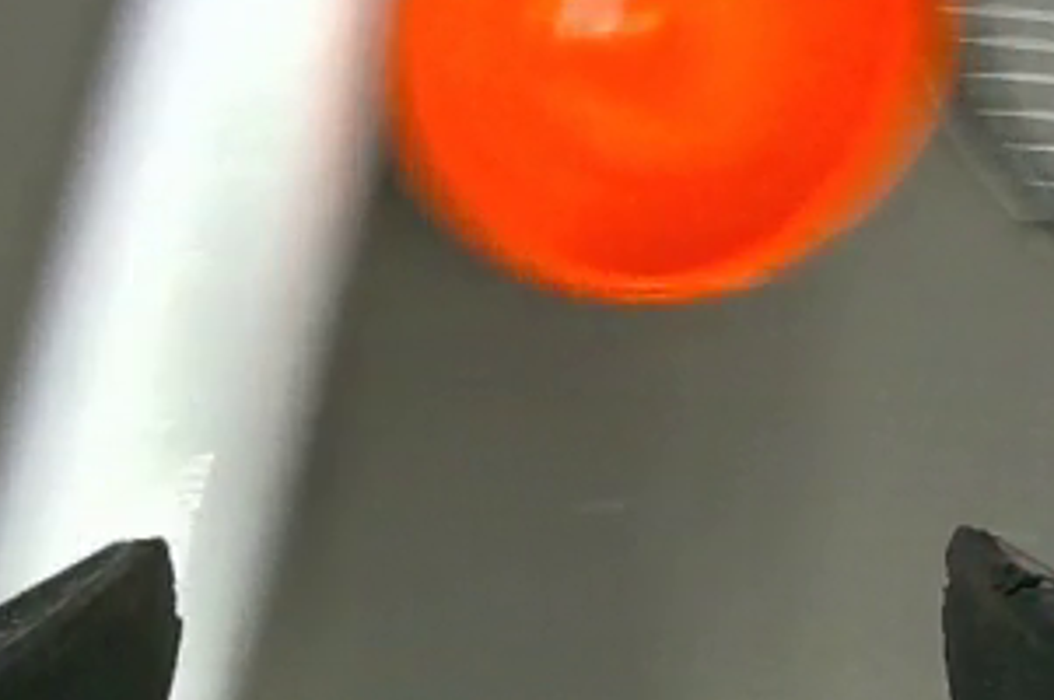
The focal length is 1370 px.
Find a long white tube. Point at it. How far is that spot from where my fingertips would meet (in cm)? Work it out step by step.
Where the fingertips would meet: pixel (552, 574), depth ≈ 14.9 cm
Long white tube: pixel (162, 397), depth ≈ 31.1 cm
Ahead = object depth - fingertip depth = 31.1 - 14.9 = 16.2 cm
Right of the fingertips ≈ -8.8 cm
Down from the fingertips ≈ -1.9 cm
Total distance = √(ahead² + right² + down²) = √(16.2² + (-8.8)² + (-1.9)²) = 18.5 cm
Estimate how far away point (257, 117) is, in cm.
32.6
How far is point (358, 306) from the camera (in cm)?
36.1
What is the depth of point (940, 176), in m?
0.36
